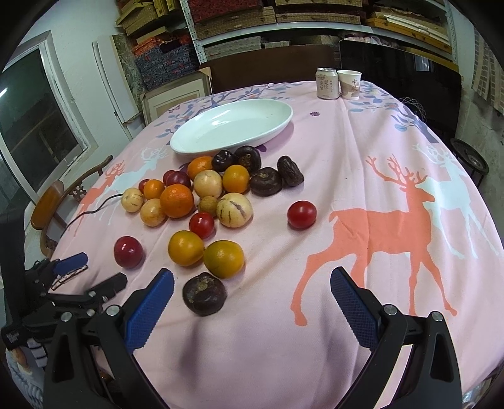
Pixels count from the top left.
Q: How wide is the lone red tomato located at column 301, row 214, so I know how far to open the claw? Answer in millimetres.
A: Approximately 31 millimetres
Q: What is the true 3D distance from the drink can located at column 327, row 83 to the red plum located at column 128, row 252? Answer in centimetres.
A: Approximately 57.3 centimetres
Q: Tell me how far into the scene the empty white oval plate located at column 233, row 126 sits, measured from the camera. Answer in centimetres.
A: Approximately 40.0 centimetres
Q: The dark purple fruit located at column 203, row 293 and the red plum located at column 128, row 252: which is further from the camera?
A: The red plum
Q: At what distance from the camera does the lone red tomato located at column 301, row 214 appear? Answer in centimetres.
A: Approximately 19.2 centimetres
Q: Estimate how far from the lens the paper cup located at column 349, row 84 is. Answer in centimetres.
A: Approximately 39.5 centimetres
